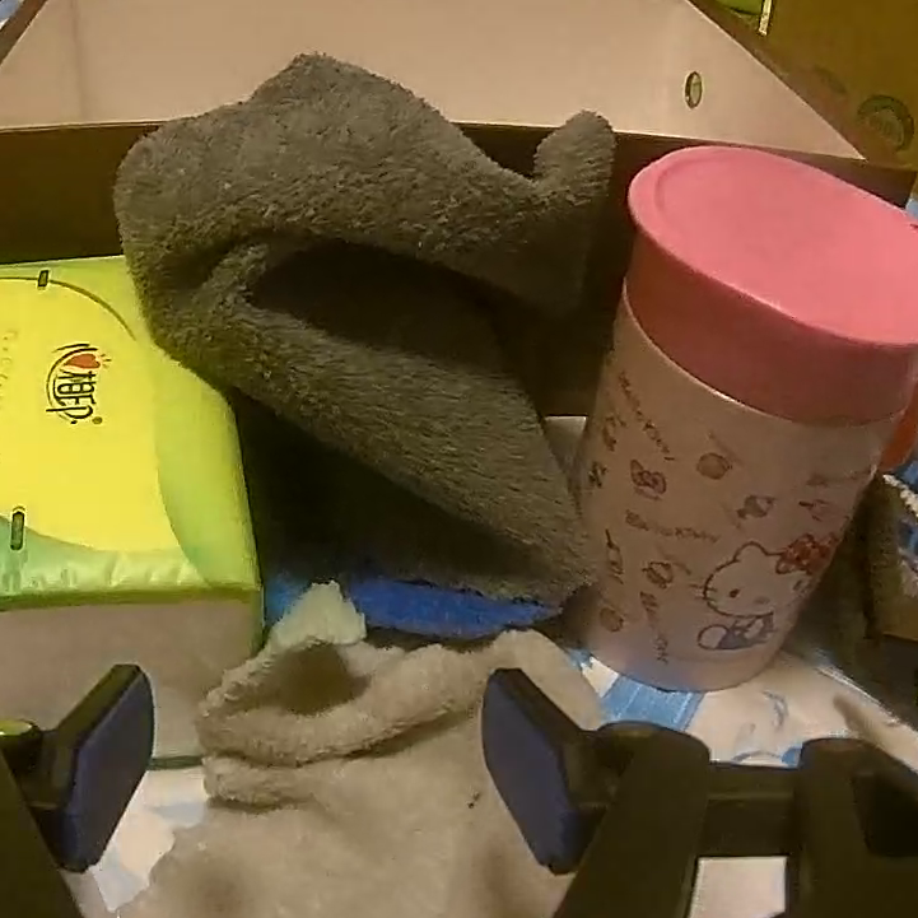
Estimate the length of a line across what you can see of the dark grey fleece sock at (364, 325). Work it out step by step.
Actual size ≈ 11.4 cm
Opposite edges: (143, 312), (542, 337)
Size in pixels = √((542 - 143)² + (337 - 312)²) = 400 px
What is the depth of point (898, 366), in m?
0.186
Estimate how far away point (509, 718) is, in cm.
12.7
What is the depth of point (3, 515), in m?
0.204
